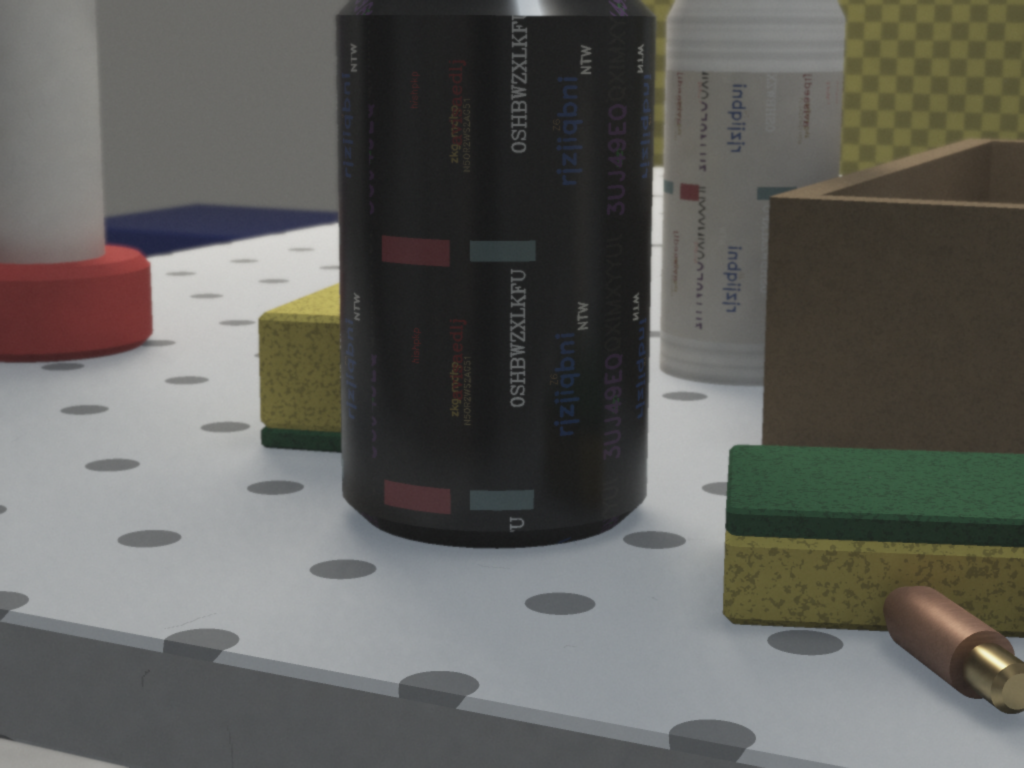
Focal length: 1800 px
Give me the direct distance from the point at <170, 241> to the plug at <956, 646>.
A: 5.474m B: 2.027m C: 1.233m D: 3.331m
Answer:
B
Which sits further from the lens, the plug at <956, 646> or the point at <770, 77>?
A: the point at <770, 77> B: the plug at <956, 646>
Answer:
A
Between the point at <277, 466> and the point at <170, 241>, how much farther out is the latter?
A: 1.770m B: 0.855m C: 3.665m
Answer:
A
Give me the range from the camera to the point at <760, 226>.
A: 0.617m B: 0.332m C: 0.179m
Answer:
A
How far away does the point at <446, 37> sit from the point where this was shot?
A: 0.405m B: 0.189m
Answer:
A
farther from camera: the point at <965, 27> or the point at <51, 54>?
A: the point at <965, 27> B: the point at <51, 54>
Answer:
A
